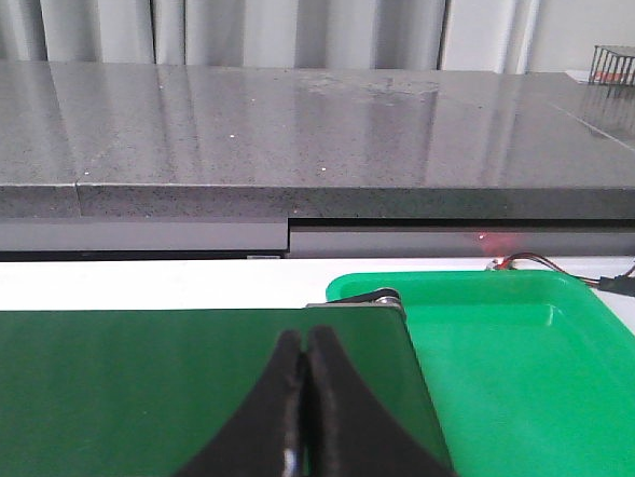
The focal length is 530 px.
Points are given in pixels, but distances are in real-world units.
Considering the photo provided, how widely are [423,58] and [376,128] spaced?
0.46 metres

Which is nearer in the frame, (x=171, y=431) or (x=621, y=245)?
(x=171, y=431)

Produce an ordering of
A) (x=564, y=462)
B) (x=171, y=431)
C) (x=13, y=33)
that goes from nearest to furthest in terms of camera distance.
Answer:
(x=171, y=431), (x=564, y=462), (x=13, y=33)

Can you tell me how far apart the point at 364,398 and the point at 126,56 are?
1.11 m

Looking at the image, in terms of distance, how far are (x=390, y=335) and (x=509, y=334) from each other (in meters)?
0.17

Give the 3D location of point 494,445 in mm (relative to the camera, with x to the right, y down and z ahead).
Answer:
(128, 149, 395)

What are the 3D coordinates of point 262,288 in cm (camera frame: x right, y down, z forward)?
(-5.8, 5.3, 55.8)

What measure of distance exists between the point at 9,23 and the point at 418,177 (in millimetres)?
900

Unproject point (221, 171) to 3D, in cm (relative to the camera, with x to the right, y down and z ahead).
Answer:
(-10.8, -7.6, 59.4)

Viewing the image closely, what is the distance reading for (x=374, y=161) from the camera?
2.107ft

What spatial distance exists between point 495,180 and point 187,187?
1.117ft

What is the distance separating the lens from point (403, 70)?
111.0 centimetres

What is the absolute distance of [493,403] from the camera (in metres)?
0.43

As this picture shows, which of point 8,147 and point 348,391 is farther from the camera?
point 8,147

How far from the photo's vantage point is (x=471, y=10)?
1080mm

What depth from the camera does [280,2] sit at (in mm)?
1028

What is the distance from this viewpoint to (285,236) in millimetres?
603

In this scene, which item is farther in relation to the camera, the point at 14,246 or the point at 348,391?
the point at 14,246

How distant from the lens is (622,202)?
1.992 feet

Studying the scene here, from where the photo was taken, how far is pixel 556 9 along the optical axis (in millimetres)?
1091

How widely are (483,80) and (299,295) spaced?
0.72 m

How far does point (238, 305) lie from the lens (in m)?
0.53

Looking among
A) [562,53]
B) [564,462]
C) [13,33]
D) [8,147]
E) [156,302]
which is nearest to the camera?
[564,462]
